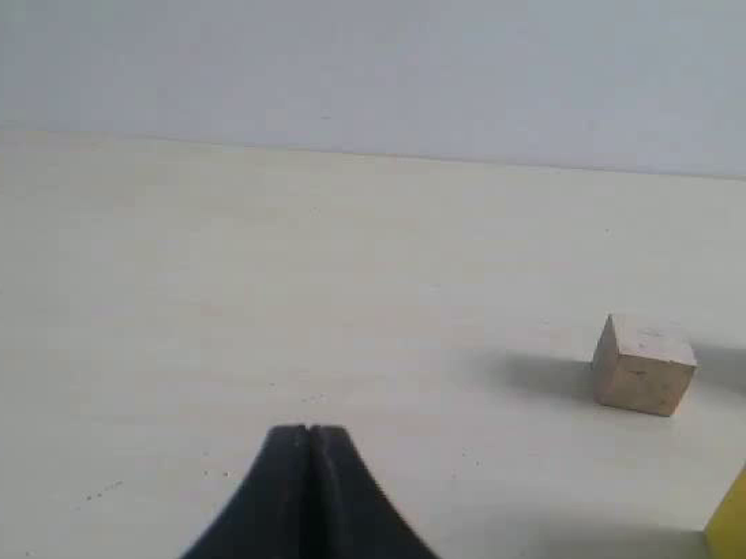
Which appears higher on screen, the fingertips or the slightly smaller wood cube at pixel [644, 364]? The slightly smaller wood cube at pixel [644, 364].
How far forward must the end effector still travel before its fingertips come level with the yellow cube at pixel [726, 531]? 14.3 cm.
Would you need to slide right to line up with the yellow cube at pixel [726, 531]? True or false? True.
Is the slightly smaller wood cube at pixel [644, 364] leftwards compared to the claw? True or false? False.
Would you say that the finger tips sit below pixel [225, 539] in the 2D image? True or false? False.
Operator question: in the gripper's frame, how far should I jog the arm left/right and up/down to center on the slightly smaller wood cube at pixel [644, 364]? 18.1 cm right, then 9.1 cm down.
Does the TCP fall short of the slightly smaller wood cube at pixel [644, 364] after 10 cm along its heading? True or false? True.
